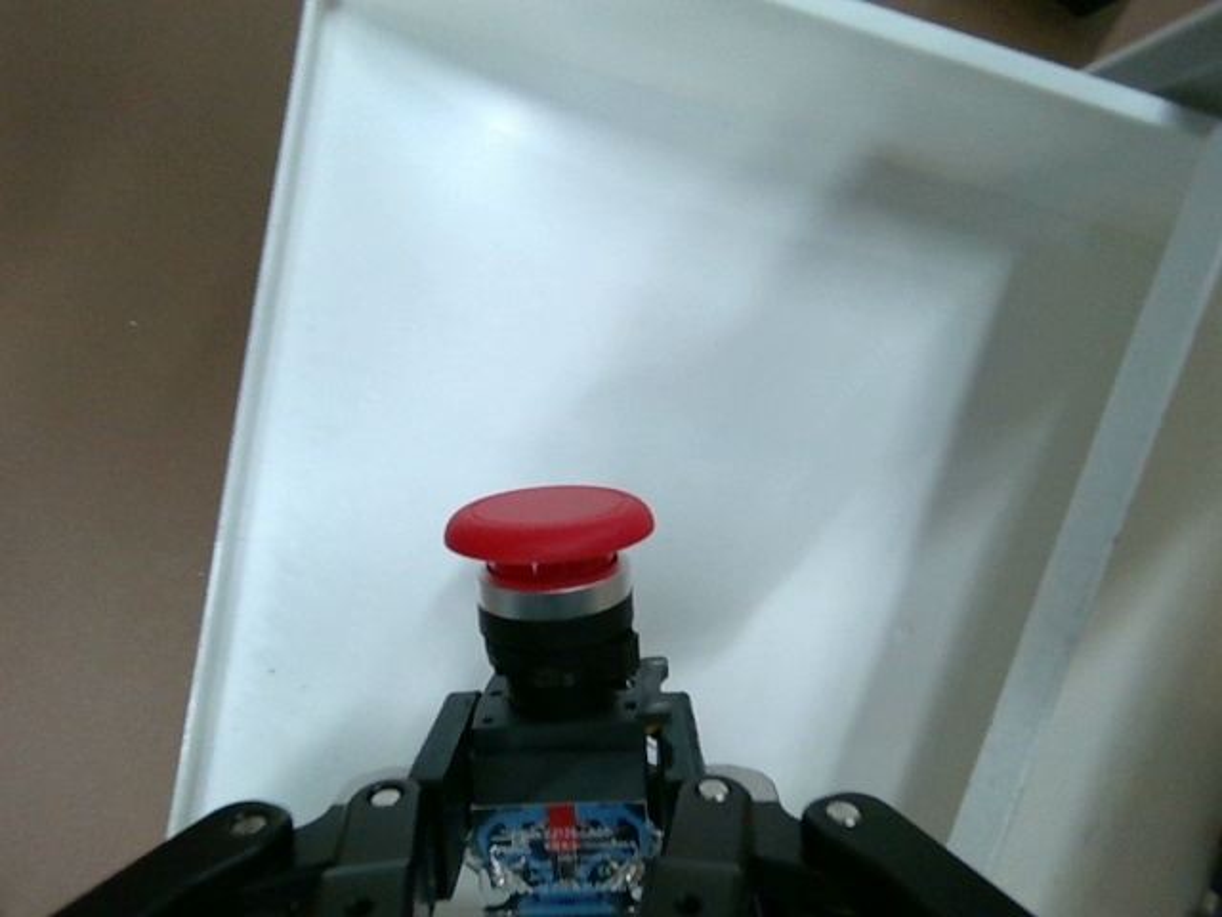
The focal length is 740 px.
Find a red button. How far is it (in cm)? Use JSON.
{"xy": [541, 535], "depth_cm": 13.3}
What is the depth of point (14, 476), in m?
0.32
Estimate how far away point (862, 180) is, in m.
0.22
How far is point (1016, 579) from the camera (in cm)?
25.1
